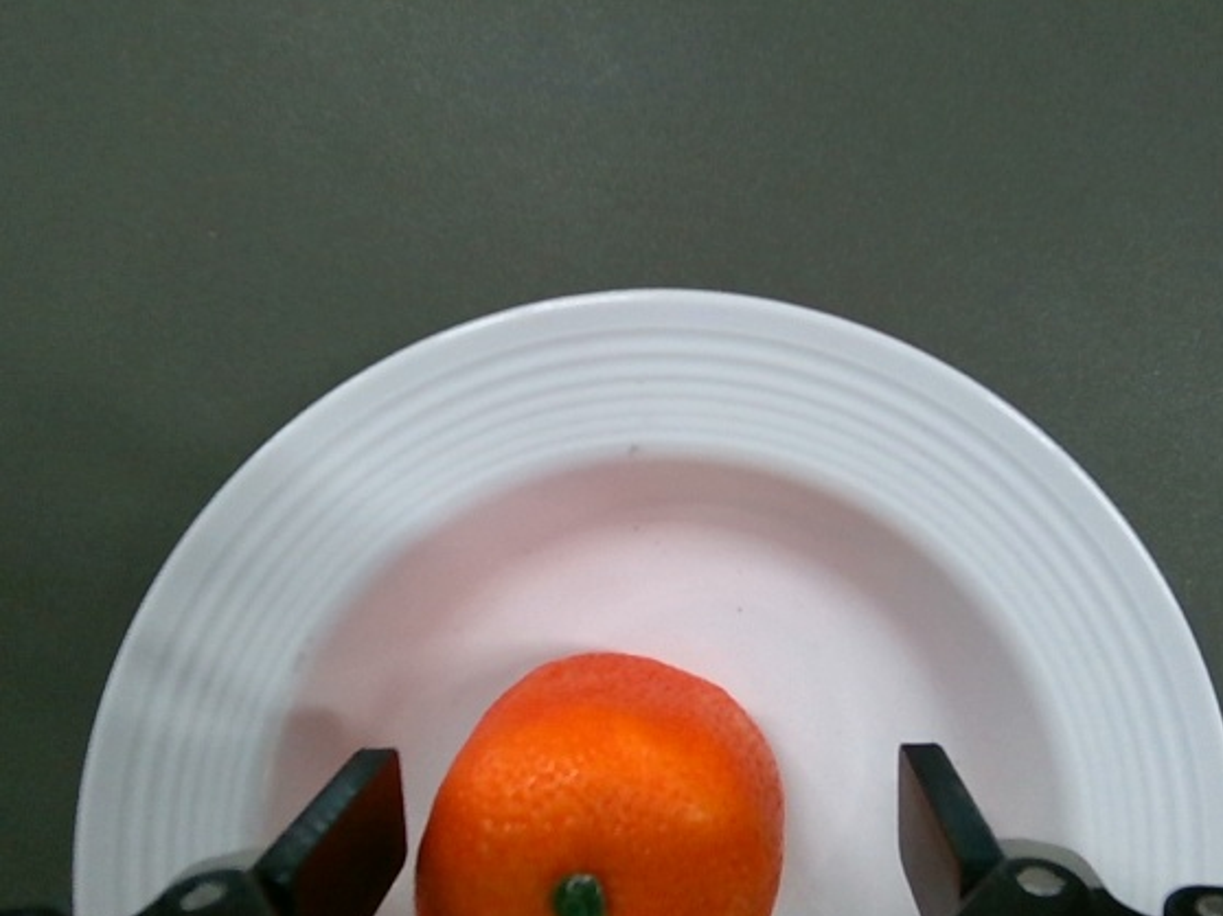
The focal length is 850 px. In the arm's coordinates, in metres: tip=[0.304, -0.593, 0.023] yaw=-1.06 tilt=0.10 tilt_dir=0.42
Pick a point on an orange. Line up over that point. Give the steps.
Orange: pixel (601, 853)
Spot straight below the gripper: (654, 801)
Gap right in the image: about -0.006 m
Gap up in the image: about 0.006 m (measured in the arm's xy plane; from this camera angle, the point appears below the landing spot)
Image right, in the arm's axes = (cos(yaw), sin(yaw)) = (cos(-1.06), sin(-1.06)) = (0.489, -0.872)
Image up, in the arm's axes = (-sin(yaw), cos(yaw)) = (0.872, 0.489)
Move = gap right * image right + gap up * image up = -0.006 * (0.489, -0.872) + 0.006 * (0.872, 0.489) = (0.002, 0.008) m
Goal = tip + move = (0.304, -0.593) + (0.002, 0.008) = (0.306, -0.585) m
Length of the move = sqrt(0.002^2 + 0.008^2) = 0.008 m
Lined up already (within 0.02 m)? 0.008 < 0.02, so yes
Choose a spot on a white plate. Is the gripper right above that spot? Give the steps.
White plate: pixel (748, 491)
Spot straight below the gripper: (654, 801)
Gap right in the image: about 0.020 m
Gap up in the image: about 0.060 m
Image right, in the arm's axes = (cos(yaw), sin(yaw)) = (cos(-1.06), sin(-1.06)) = (0.489, -0.872)
Image up, in the arm's axes = (-sin(yaw), cos(yaw)) = (0.872, 0.489)
Move = gap right * image right + gap up * image up = 0.020 * (0.489, -0.872) + 0.060 * (0.872, 0.489) = (0.062, 0.012) m
Goal = tip + move = (0.304, -0.593) + (0.062, 0.012) = (0.366, -0.581) m
Length of the move = sqrt(0.062^2 + 0.012^2) = 0.063 m
Lined up (within 0.02 m)? 0.063 >= 0.02, so no
